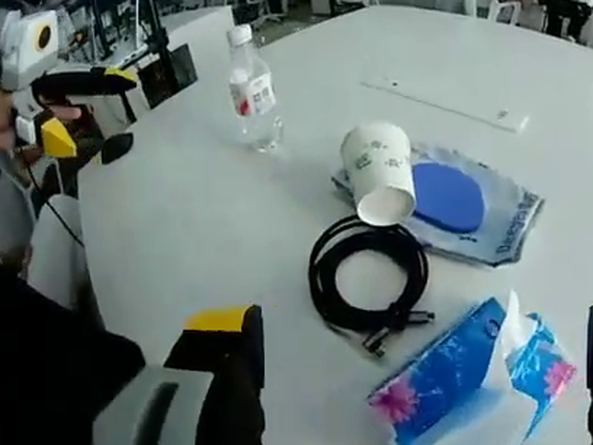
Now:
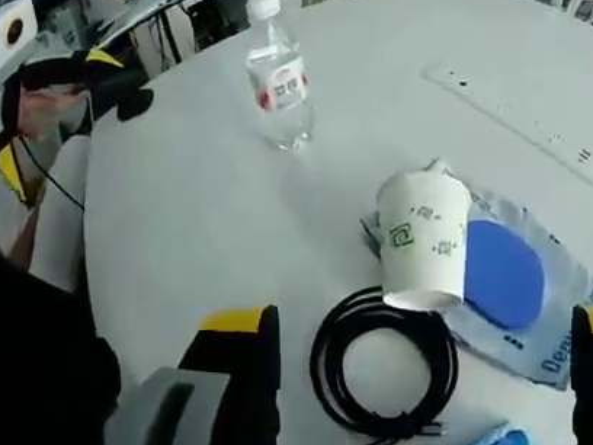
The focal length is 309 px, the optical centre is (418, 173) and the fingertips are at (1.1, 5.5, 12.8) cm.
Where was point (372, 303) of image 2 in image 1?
[351, 228]
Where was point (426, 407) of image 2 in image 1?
[408, 296]
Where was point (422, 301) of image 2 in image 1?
[387, 210]
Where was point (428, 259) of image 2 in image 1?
[383, 170]
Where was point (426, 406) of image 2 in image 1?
[408, 295]
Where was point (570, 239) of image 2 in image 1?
[498, 165]
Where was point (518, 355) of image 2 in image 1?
[473, 247]
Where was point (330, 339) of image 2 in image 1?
[322, 261]
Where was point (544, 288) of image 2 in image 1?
[483, 199]
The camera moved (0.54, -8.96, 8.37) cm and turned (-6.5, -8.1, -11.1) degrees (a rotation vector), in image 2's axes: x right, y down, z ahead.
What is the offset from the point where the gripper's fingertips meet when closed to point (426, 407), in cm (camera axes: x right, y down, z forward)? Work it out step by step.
In image 1: (408, 296)
Lens distortion: too large to triangulate
Depth by eye ≈ 16.9 cm
Right of the camera ≈ 0.6 cm
Down from the camera ≈ 16.3 cm
From the fingertips = (right, down, depth) - fingertips = (0.6, 16.3, 16.9) - (1.1, 5.5, 12.8) = (-0.5, 10.8, 4.1) cm
Would closing now pinch that exact spot? no
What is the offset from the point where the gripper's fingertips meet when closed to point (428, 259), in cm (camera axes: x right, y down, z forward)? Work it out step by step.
In image 1: (383, 170)
Lens distortion: small
With the camera's turn undone = (383, 170) rotated by (6.5, 8.1, 11.1) degrees = (431, 133)
Parallax in y = 133 - 259 = -126 px
Pixels from centre = 133 - 173 = -40 px
Depth = (focal length * move down - pixels from centre * move ahead) / parallax = (309 * (-8.96) - (-40) * 8.37) / (-126) = (-2768.64 - (-334.8)) / (-126) = -2433.84 / (-126) = 19.3 cm
Right of the camera ≈ 0.7 cm
Down from the camera ≈ 5.6 cm
From the fingertips = (right, down, depth) - fingertips = (0.7, 5.6, 19.3) - (1.1, 5.5, 12.8) = (-0.4, 0.1, 6.5) cm
Would closing now pinch that exact spot? no
